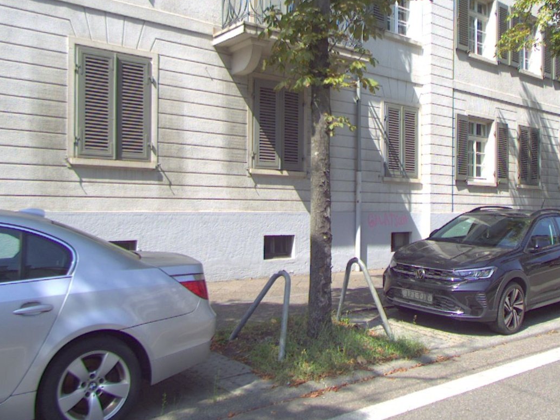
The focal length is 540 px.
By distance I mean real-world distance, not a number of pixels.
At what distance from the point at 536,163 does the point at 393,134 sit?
6187 millimetres

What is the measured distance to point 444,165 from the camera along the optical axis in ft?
44.3

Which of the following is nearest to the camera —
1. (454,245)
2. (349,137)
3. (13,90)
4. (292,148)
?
(454,245)

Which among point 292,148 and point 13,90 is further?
point 292,148

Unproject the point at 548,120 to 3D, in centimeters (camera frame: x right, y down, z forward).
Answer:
(841, -270, 1652)

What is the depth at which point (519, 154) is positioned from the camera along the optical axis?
1560 centimetres

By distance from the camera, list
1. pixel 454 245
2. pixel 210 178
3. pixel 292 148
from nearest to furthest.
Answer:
pixel 454 245 → pixel 210 178 → pixel 292 148

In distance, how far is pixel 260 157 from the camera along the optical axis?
415 inches

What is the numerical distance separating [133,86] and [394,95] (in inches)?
253

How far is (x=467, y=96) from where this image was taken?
46.3ft

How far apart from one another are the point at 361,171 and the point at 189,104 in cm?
421

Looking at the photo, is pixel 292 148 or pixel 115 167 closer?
pixel 115 167

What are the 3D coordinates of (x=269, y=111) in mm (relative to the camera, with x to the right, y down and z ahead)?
(-197, -1868, 10676)

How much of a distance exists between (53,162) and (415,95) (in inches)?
340

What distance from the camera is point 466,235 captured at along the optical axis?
758 centimetres

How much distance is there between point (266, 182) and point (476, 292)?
5.29m

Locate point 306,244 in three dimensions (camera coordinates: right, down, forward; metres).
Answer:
(0.57, 0.69, 11.22)

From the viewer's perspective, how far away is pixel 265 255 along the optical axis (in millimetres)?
10638

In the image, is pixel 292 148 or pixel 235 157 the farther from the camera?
pixel 292 148

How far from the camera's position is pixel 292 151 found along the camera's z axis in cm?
1104

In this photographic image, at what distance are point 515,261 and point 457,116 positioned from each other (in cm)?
797

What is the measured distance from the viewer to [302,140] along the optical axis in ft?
36.6

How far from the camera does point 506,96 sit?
1516cm
